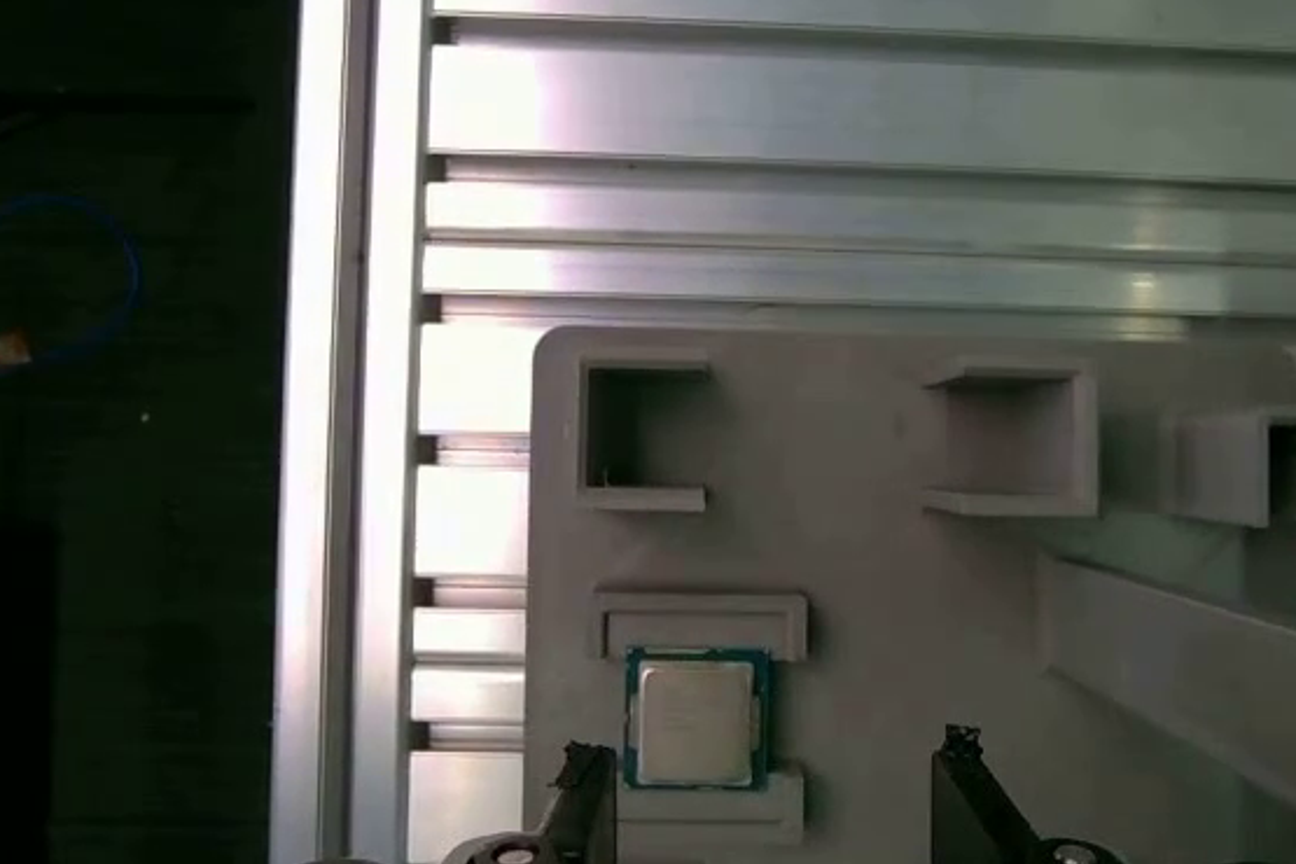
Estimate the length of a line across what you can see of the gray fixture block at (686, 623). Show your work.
Real size ≈ 5.6 cm
Endpoints: (592, 623), (806, 625)
Size in pixels = √((806 − 592)² + (625 − 623)²) = 214 px
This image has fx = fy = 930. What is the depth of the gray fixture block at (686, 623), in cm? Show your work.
Depth = focal length × real size ÷ size in pixels = 930 × 5.6 ÷ 214 = 24.3 cm
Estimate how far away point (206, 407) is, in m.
1.092
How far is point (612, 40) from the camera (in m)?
0.267
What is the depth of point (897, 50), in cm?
26.9
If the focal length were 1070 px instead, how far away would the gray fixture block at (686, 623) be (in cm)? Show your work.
Depth = focal length × real size ÷ size in pixels = 1070 × 5.6 ÷ 214 = 28.0 cm
